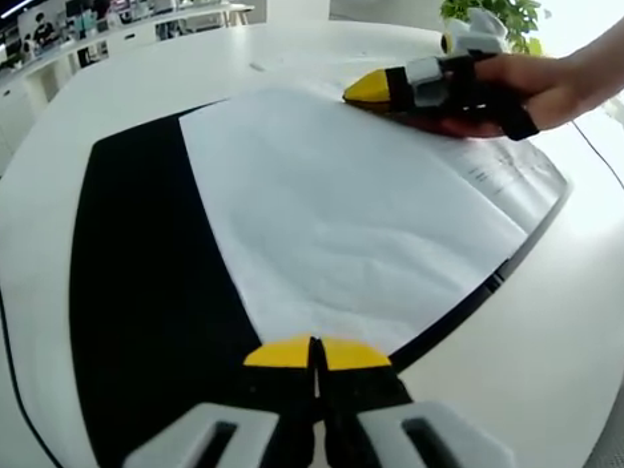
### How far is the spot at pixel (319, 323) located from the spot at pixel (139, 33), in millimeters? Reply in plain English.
The segment joining the spot at pixel (319, 323) and the spot at pixel (139, 33) has a length of 2342 mm.

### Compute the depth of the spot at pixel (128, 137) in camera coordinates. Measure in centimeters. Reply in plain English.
In camera coordinates, the spot at pixel (128, 137) has a depth of 24.5 cm.

